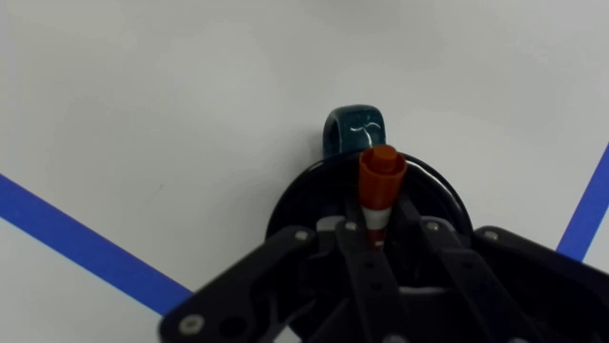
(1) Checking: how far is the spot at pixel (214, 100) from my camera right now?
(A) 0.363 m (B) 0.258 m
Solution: B
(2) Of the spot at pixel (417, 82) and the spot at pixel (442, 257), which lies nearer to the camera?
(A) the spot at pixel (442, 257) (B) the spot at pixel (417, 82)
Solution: A
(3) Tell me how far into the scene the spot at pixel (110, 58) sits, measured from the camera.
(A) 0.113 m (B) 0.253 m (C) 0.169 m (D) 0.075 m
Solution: B
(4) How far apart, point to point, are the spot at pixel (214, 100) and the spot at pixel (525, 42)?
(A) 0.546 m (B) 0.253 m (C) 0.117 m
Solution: B
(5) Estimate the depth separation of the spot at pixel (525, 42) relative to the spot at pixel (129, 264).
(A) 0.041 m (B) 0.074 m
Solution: A
